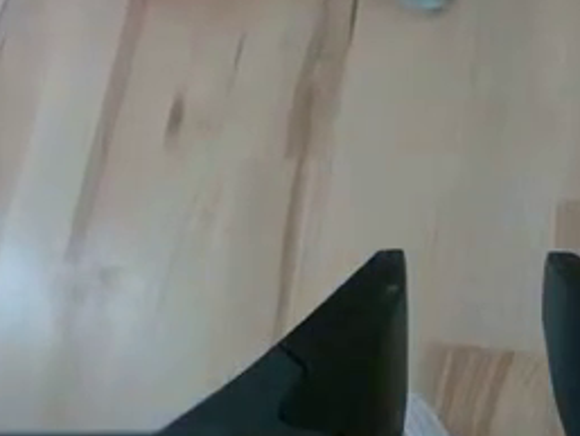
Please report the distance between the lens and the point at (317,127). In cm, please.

About 28.6 cm.

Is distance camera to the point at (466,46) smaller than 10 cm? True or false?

false

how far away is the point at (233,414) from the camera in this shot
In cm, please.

Its depth is about 6.4 cm.

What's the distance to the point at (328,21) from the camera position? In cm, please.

29.7 cm.

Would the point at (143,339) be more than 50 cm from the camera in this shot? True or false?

false

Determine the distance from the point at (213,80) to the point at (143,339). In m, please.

About 0.111 m apart.

